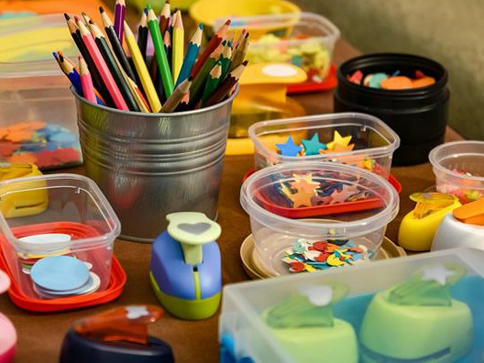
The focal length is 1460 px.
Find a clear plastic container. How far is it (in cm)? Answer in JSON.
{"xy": [315, 216], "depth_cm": 117.6}
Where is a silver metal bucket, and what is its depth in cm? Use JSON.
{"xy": [155, 162], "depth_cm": 110.9}
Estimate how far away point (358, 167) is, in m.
1.20
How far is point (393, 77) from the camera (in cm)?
131.2
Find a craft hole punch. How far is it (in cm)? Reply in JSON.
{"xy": [187, 266], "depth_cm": 103.8}
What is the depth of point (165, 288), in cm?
104.4
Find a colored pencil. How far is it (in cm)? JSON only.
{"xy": [141, 69], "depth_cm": 114.4}
